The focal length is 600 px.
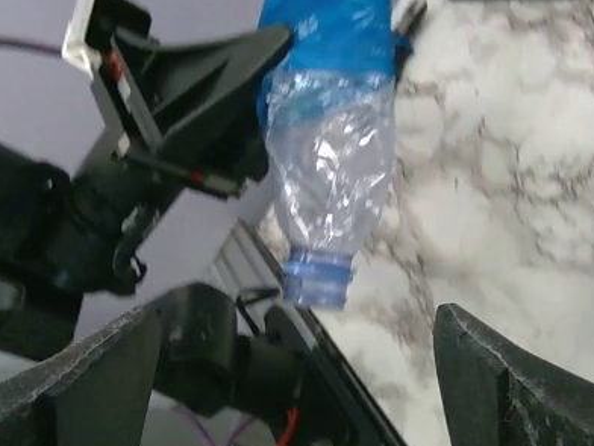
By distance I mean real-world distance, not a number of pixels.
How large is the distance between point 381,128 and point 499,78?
0.28 metres

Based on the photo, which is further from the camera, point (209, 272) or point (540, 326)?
point (209, 272)

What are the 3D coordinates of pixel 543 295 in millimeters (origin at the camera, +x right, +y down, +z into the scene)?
(150, 44, 354)

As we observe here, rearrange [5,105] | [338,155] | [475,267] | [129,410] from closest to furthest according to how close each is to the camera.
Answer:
[129,410] → [338,155] → [475,267] → [5,105]

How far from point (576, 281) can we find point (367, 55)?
198 mm

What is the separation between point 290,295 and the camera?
0.26m

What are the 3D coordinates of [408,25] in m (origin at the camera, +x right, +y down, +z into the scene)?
(0.112, -0.198, 0.596)

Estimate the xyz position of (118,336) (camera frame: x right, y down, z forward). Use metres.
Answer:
(-0.037, 0.024, 0.124)

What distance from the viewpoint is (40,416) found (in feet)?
0.29

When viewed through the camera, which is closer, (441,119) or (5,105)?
(441,119)

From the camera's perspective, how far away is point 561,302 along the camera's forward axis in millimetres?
342

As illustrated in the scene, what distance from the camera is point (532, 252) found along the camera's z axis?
374mm

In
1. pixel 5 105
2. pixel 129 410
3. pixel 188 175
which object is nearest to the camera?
pixel 129 410

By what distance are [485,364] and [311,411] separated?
1.293ft

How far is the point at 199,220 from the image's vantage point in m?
0.76

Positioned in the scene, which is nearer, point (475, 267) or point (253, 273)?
point (475, 267)

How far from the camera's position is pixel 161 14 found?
0.64 m

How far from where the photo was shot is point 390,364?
1.432ft

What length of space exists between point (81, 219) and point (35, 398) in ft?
0.86

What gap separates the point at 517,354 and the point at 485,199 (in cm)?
34.0

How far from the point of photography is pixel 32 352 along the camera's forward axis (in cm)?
38.2

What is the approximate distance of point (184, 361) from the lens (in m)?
0.42

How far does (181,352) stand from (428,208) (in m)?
0.22
